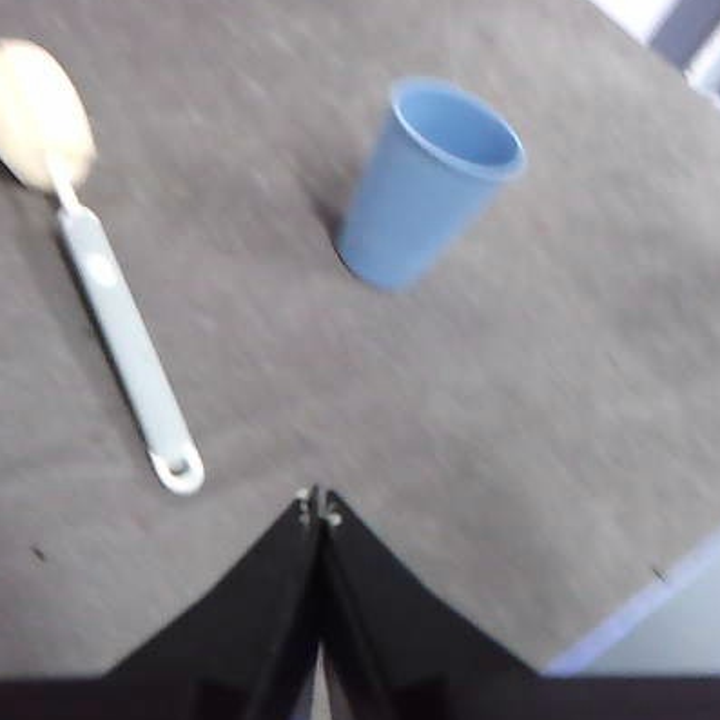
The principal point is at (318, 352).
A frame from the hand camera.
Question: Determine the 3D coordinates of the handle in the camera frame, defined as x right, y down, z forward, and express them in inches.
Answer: (-2.5, 1.7, 14.4)

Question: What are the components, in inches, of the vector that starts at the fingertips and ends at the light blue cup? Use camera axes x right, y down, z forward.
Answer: (2.8, -5.0, 12.4)

